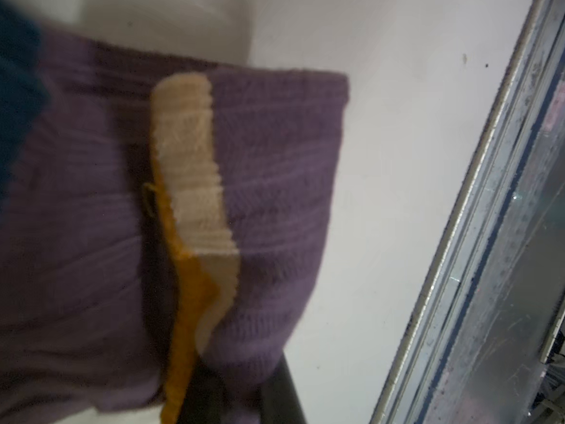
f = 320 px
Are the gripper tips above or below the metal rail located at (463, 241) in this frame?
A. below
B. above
A.

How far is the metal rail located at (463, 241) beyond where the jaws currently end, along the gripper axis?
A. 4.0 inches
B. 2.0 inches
A.

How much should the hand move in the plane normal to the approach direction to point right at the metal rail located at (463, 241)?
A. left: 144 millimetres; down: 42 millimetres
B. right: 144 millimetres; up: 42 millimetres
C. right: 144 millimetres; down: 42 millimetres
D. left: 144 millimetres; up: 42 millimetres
C.

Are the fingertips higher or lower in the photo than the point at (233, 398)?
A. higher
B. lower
A.

